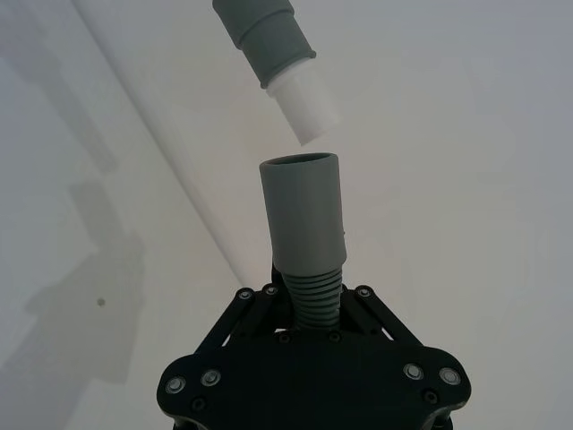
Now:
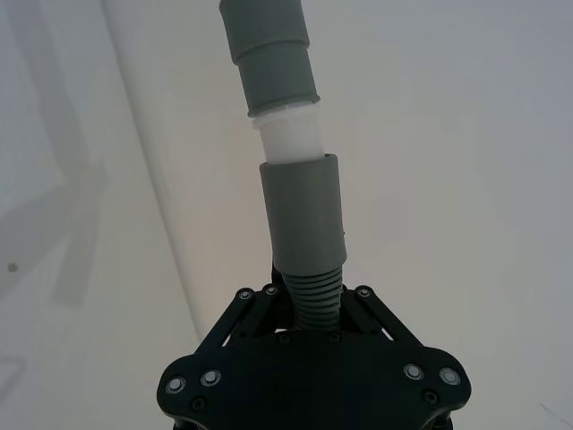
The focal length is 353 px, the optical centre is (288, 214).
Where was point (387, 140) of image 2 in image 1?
[394, 103]
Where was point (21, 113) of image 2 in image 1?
[76, 168]
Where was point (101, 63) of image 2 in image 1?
[125, 113]
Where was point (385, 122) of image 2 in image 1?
[387, 87]
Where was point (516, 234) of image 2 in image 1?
[552, 152]
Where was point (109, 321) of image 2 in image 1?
[192, 330]
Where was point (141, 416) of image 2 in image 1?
hidden
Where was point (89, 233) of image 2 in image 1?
[155, 257]
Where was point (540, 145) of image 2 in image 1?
[547, 59]
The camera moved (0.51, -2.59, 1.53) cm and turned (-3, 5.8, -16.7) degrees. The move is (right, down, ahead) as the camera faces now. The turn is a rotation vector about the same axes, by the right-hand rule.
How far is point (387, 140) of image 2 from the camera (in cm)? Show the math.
Match in image 1: (394, 103)
Lens distortion: small
With the camera's turn undone = (394, 103) rotated by (3, -5.8, 16.7) degrees = (387, 116)
Parallax in y = 116 - 140 = -24 px
Pixels from centre = 116 - 214 = -98 px
Depth = (focal length × move down - pixels from centre × move ahead) / parallax = (353 × (-2.59) - (-98) × 1.53) / (-24) = (-914.27 - (-149.94)) / (-24) = -764.33 / (-24) = 31.8 cm
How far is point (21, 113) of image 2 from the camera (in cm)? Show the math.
Match in image 1: (76, 168)
Lens distortion: small
With the camera's turn undone = (76, 168) rotated by (3, -5.8, 16.7) degrees = (49, 76)
Parallax in y = 76 - 113 = -37 px
Pixels from centre = 76 - 214 = -138 px
Depth = (focal length × move down - pixels from centre × move ahead) / parallax = (353 × (-2.59) - (-138) × 1.53) / (-37) = (-914.27 - (-211.14)) / (-37) = -703.13 / (-37) = 19.0 cm
